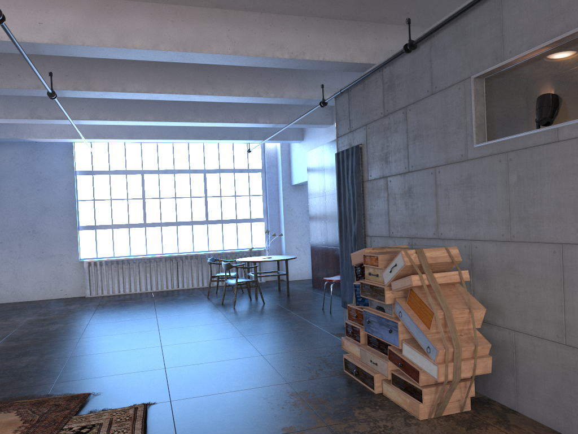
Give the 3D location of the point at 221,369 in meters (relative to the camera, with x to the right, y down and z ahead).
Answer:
(-0.96, 1.53, 5.40)

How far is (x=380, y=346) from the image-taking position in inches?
181

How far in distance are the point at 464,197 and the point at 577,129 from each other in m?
1.28

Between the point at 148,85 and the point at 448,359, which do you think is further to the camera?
the point at 148,85

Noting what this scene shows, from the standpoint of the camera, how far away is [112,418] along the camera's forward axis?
410 cm

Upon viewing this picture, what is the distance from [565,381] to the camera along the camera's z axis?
3.44 meters

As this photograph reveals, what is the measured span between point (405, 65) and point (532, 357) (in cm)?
316

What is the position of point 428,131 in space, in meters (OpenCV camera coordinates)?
(1.16, -0.94, 4.92)

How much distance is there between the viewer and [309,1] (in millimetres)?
5491

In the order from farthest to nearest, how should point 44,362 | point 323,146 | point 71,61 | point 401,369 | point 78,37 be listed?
1. point 323,146
2. point 71,61
3. point 44,362
4. point 78,37
5. point 401,369

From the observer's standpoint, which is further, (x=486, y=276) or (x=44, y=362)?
(x=44, y=362)

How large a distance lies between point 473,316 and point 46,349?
5679mm

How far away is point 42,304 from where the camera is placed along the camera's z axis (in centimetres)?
1091

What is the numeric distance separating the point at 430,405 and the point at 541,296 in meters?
1.17

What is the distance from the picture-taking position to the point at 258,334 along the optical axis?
7.03 metres

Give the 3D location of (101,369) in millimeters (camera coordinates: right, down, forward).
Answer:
(-2344, 1591, 5610)

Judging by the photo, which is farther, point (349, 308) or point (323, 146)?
point (323, 146)

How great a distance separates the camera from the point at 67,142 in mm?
11778

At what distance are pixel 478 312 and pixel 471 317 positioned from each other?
12 cm

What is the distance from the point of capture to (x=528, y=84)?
379cm

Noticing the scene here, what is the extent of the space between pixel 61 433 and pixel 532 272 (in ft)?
12.3

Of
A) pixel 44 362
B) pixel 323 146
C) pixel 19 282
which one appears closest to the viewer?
pixel 44 362

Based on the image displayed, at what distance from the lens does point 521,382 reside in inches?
152
